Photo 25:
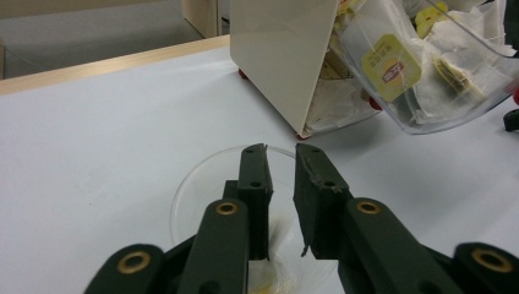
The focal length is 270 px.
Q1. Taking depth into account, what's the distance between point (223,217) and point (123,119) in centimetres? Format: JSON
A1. {"value_cm": 24.5}

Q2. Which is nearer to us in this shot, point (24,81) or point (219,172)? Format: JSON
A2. {"value": "point (219,172)"}

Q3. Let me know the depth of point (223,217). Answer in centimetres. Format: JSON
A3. {"value_cm": 6.8}

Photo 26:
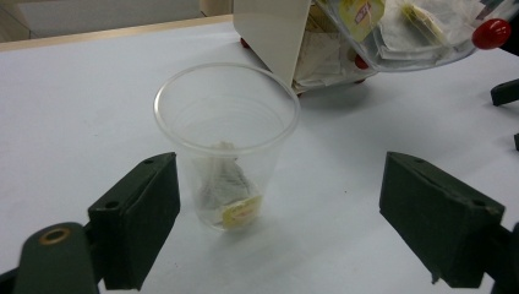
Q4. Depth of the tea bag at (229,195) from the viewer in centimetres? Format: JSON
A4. {"value_cm": 15.4}

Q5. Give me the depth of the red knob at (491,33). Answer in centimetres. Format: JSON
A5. {"value_cm": 15.6}

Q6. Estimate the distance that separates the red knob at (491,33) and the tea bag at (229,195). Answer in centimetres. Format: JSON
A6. {"value_cm": 18.2}

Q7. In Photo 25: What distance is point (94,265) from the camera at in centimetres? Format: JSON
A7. {"value_cm": 17.5}

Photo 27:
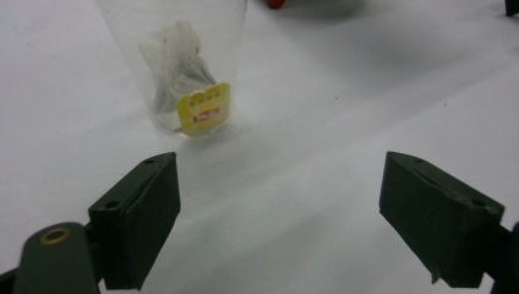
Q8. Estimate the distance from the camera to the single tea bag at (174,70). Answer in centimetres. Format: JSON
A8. {"value_cm": 11.4}

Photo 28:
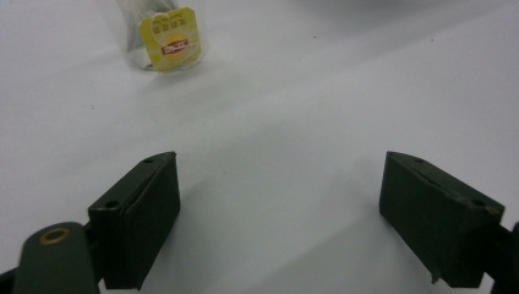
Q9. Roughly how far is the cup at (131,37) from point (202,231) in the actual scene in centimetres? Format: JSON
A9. {"value_cm": 10.1}

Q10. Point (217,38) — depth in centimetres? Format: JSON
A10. {"value_cm": 16.9}

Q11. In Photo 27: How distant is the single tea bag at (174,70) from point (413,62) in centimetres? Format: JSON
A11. {"value_cm": 19.1}

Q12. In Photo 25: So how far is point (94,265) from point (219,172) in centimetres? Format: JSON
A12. {"value_cm": 11.0}

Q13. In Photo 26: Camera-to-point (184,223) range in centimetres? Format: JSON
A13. {"value_cm": 18.4}

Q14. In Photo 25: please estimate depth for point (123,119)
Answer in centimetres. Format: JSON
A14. {"value_cm": 27.0}

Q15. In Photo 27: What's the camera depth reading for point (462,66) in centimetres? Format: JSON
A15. {"value_cm": 21.4}

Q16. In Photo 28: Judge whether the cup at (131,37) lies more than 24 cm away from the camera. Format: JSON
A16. {"value": false}

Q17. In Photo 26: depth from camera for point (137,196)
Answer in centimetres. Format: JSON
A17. {"value_cm": 7.0}

